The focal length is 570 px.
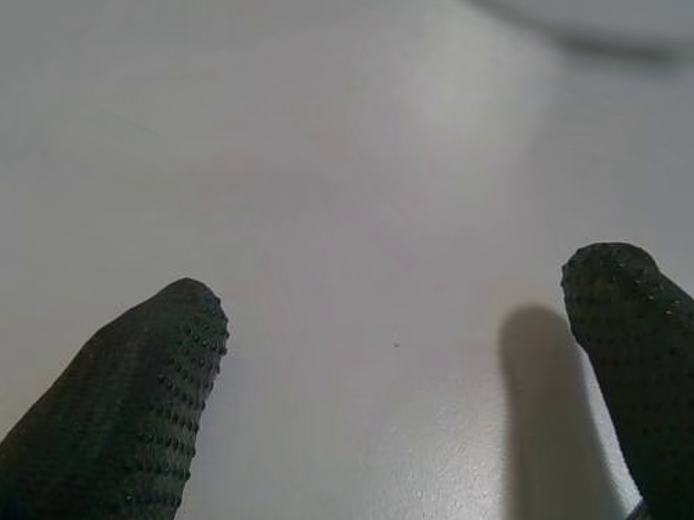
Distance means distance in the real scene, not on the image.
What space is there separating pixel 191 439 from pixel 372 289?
0.158 feet

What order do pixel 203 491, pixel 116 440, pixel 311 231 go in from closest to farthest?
pixel 116 440 → pixel 203 491 → pixel 311 231

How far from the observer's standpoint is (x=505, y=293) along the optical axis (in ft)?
0.379

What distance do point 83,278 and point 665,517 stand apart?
0.360 feet

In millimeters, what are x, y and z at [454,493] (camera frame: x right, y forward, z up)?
(18, 95, -40)

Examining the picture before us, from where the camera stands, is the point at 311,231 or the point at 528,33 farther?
the point at 528,33

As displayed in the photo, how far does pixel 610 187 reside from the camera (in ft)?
0.436

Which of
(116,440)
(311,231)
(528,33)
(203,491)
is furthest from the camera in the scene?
(528,33)

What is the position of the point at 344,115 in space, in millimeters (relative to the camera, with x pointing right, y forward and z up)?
(0, 145, 38)

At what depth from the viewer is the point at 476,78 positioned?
154 millimetres

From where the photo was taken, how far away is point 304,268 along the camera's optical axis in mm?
119

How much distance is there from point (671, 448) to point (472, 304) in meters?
0.051

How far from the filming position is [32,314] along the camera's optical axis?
4.42 inches

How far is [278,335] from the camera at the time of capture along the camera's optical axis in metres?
0.110

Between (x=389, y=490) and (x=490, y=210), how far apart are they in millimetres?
66

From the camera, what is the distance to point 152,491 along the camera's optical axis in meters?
0.067

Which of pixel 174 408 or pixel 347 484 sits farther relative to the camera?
pixel 347 484

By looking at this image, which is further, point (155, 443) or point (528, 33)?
point (528, 33)

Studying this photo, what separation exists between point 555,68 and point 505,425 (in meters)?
0.105

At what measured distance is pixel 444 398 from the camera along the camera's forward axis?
104mm

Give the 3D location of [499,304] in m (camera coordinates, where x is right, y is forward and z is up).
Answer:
(0.032, 0.115, -0.009)

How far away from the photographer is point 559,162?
0.137 meters

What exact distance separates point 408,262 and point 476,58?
2.90 inches
